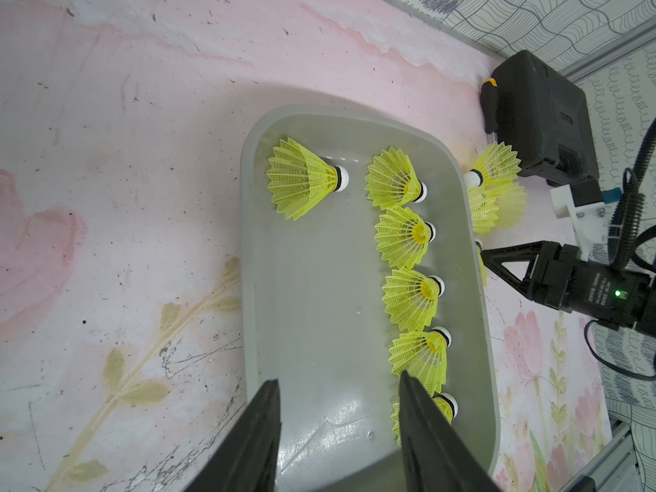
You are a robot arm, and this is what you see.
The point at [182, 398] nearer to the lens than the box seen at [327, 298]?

Yes.

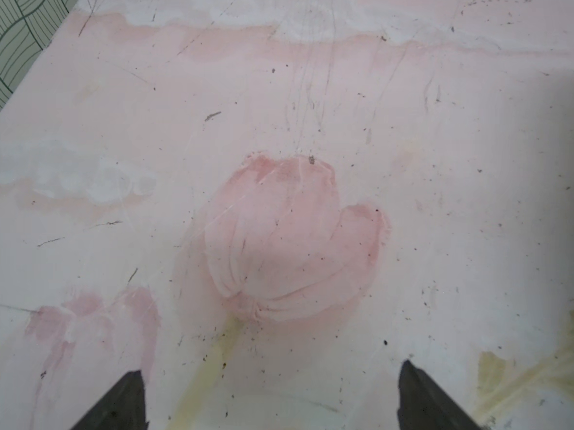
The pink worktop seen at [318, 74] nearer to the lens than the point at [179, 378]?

No.

